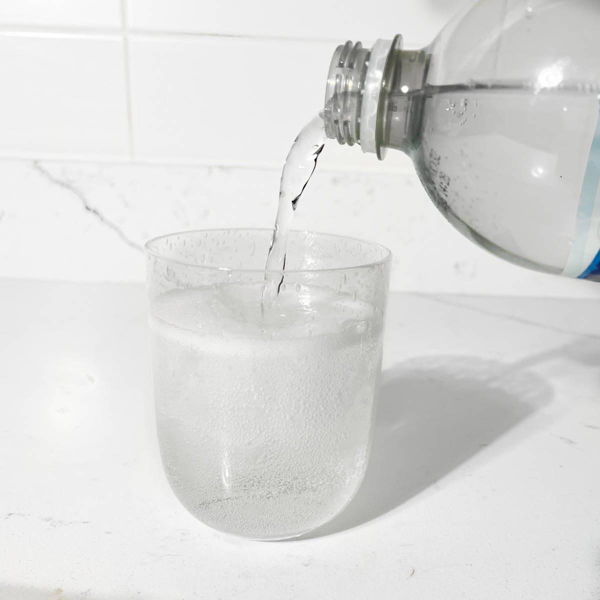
(1) Can the hand, opened 6cm, get around the clear drinking glass?
Solution: no
(2) Across, is the bottle neck bigger than 4.8cm?
Solution: no
